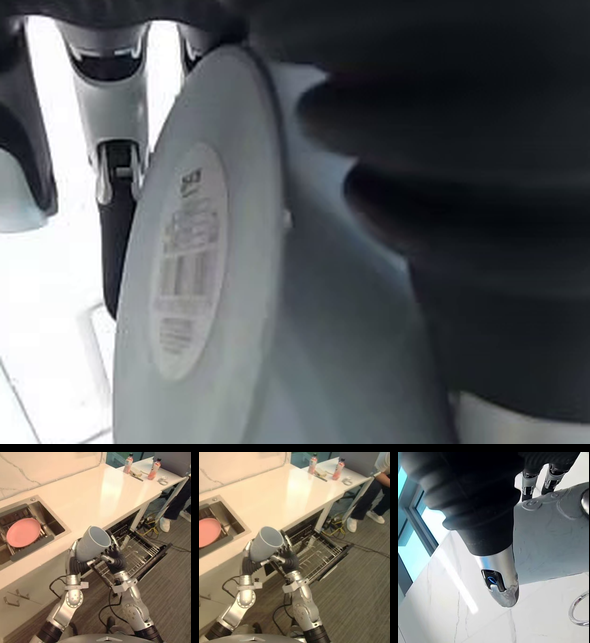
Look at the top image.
farther target (the spot at pixel (91, 94), the spot at pixel (202, 364)): the spot at pixel (91, 94)
the white sticker near (187, 258) depth from viewpoint: 3.9 inches
the spot at pixel (337, 375) distance from viewpoint: 2.9 inches
the spot at pixel (438, 311) depth estimate: 2.7 inches
the spot at pixel (166, 364) camera distance: 4.0 inches
camera range to the spot at pixel (137, 19): 3.6 inches
